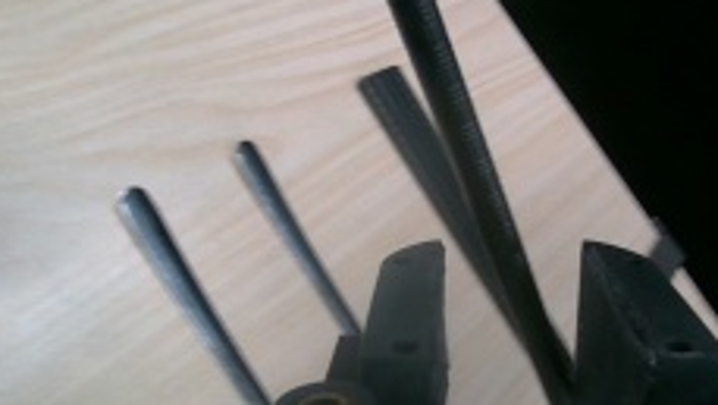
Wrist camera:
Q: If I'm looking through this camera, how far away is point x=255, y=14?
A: The estimated depth of point x=255, y=14 from the camera is 29.1 centimetres.
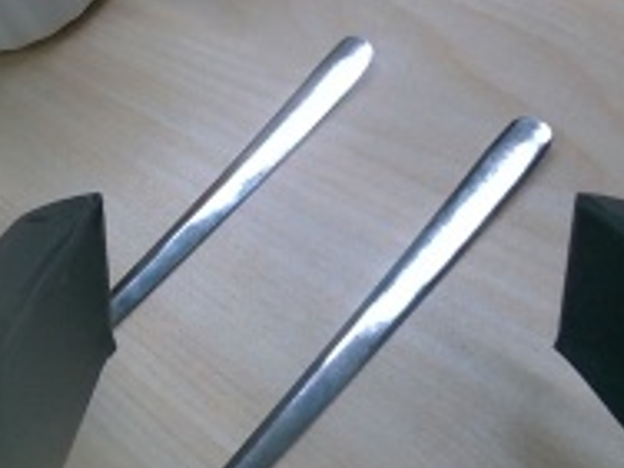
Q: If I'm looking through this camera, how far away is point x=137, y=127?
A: The estimated depth of point x=137, y=127 from the camera is 17.4 centimetres.
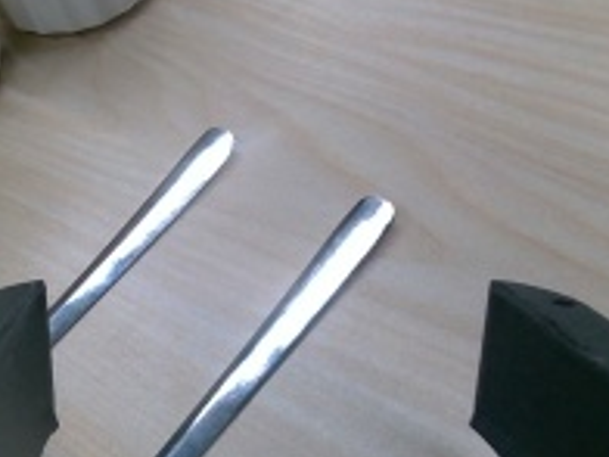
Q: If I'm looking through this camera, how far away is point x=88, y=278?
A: The estimated depth of point x=88, y=278 from the camera is 15.8 centimetres.
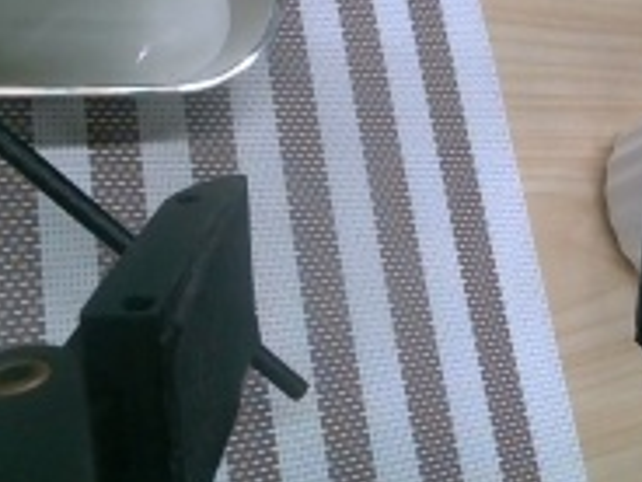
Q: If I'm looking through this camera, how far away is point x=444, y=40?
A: The estimated depth of point x=444, y=40 from the camera is 21.7 centimetres.
